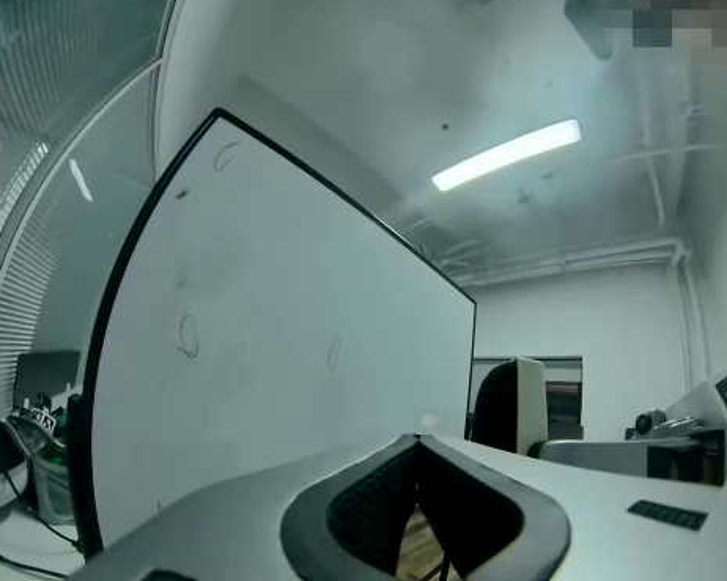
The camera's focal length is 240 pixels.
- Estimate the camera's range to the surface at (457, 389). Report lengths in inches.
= 35
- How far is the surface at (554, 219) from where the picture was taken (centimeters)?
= 191
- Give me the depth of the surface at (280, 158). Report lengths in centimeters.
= 52
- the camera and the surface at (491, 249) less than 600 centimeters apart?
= Yes
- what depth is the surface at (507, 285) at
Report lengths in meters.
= 2.82
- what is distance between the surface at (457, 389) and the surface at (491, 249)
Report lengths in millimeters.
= 2235
